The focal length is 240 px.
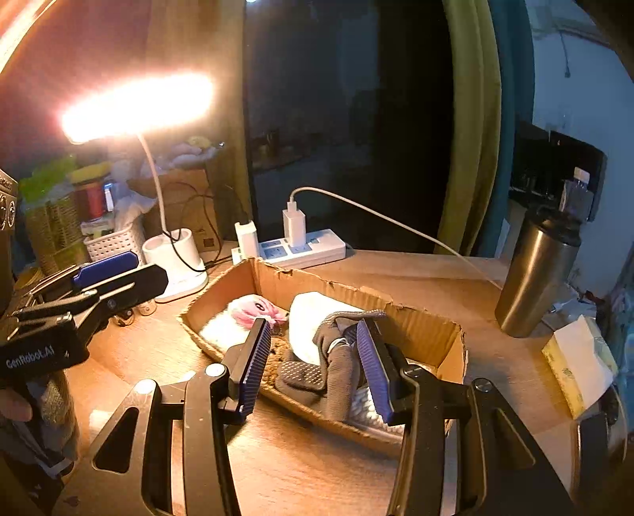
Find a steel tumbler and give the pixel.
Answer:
(535, 278)

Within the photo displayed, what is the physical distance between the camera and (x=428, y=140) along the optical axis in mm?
724

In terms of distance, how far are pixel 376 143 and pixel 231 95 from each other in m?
0.51

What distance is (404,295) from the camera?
336 millimetres

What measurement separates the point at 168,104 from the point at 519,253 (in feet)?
1.37

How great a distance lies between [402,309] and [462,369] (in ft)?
0.28

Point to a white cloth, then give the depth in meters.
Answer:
(309, 321), 0.246 meters

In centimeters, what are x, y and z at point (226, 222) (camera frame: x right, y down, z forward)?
(-18.6, -7.8, 49.2)

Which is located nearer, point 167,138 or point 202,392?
point 202,392

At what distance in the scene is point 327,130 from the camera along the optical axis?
66.9 centimetres

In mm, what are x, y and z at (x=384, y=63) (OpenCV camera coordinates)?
(231, -637, 580)

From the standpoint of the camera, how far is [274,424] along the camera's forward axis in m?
0.19

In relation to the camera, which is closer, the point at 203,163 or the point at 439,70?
the point at 203,163

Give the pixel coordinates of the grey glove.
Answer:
(337, 364)

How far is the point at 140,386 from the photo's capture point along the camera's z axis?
0.06m

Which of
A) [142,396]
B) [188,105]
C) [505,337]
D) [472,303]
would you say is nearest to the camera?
[142,396]

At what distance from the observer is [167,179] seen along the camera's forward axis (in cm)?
33.5

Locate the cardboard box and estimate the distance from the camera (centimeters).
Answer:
(428, 330), 21.4 centimeters

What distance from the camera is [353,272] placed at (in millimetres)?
388

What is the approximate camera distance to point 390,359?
0.280 ft

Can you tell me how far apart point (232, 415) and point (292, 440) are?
0.16m
